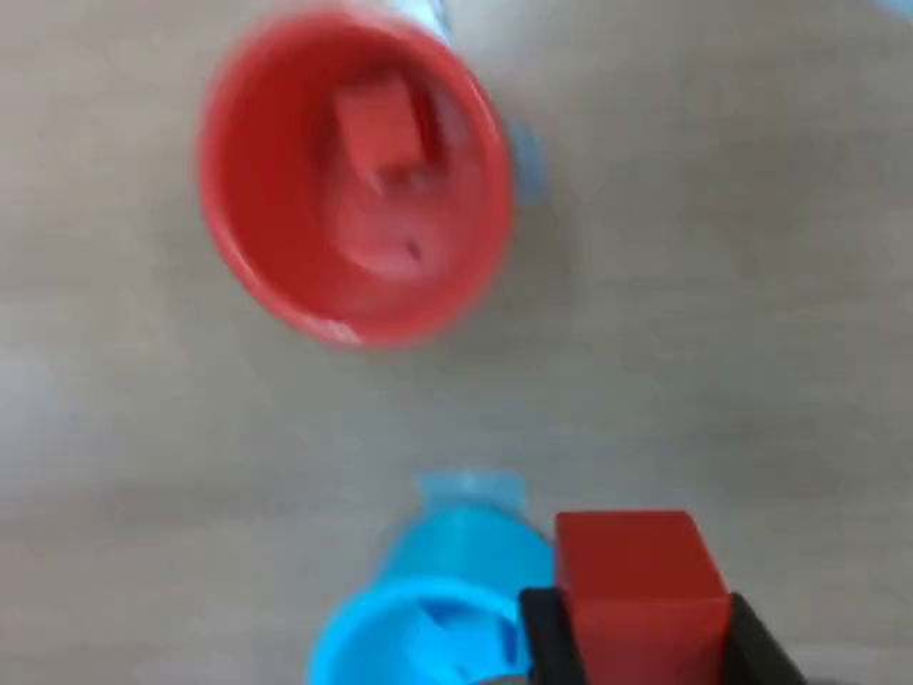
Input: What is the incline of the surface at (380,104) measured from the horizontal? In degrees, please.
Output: Approximately 3°
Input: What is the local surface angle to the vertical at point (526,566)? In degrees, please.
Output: Approximately 7°
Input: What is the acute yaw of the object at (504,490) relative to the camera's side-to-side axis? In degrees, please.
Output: Approximately 0°
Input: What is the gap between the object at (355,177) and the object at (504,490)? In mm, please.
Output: Approximately 82 mm
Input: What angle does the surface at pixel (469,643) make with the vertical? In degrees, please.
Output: Approximately 87°
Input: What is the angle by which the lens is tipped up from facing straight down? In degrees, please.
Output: Approximately 19°
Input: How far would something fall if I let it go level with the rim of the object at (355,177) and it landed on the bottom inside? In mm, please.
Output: Approximately 70 mm
